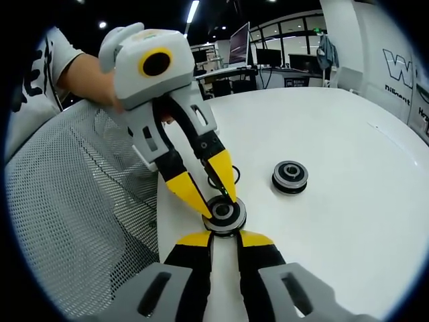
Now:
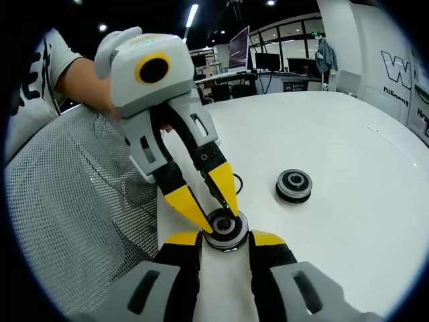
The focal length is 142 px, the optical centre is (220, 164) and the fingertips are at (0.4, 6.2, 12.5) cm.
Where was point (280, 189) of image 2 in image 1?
[276, 179]
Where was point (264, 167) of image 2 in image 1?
[261, 158]
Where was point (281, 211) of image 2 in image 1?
[276, 201]
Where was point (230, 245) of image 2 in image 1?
[228, 230]
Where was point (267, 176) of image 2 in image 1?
[264, 167]
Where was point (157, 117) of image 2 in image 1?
[159, 108]
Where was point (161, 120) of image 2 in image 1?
[163, 112]
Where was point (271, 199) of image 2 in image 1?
[267, 189]
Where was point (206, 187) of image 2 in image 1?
[205, 174]
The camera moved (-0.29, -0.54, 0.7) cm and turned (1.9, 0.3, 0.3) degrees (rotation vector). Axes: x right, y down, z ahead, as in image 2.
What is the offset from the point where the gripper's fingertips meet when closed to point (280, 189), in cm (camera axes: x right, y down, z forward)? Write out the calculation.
In image 1: (276, 179)
Lens distortion: small
Corrected for the turn = (276, 179) rotated by (-1.9, -0.3, -0.3) degrees = (275, 183)
Parallax in y = 183 - 189 = -6 px, too small to triangulate
Depth ≈ 14.1 cm
Right of the camera ≈ 6.4 cm
Down from the camera ≈ 2.6 cm
From the fingertips = (right, down, depth) - fingertips = (6.4, 2.6, 14.1) - (0.4, 6.2, 12.5) = (6.0, -3.6, 1.6) cm
If I closed now, would that point be between the fingertips? no
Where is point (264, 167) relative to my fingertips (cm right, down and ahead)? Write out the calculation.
In image 1: (261, 158)
Lens distortion: small
Corrected for the turn = (261, 158) rotated by (-1.9, -0.3, -0.3) degrees = (260, 163)
Parallax in x = 260 - 264 = -4 px, too small to triangulate
Depth ≈ 19.5 cm
Right of the camera ≈ 6.2 cm
Down from the camera ≈ 0.4 cm
From the fingertips = (right, down, depth) - fingertips = (6.2, 0.4, 19.5) - (0.4, 6.2, 12.5) = (5.8, -5.8, 7.0) cm
If I closed now, would that point be between the fingertips? no
